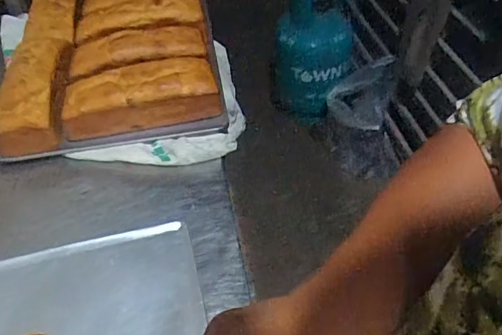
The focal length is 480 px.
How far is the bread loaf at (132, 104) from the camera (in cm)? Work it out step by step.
Edge pixels: (61, 111), (217, 85)
Real span ≈ 22.3 cm
Span in pixels = √((217 - 61)² + (111 - 85)²) = 158 px
Distance = focal length × real span / span in pixels = 480 × 22.3 / 158 = 67.7 cm
